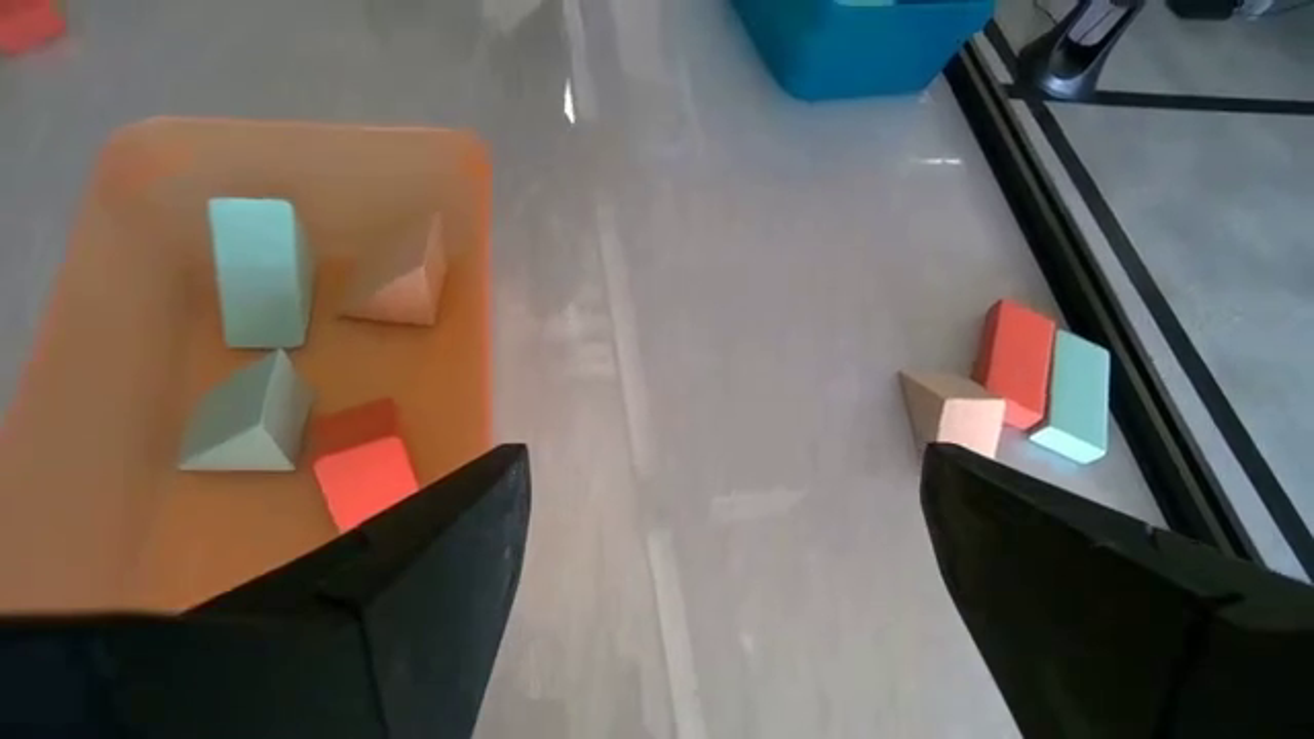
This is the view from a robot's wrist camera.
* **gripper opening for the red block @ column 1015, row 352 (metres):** 0.035
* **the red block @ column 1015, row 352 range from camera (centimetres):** 32.0
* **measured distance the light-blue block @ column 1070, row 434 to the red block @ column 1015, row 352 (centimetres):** 4.5
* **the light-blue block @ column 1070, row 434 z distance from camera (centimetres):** 30.2
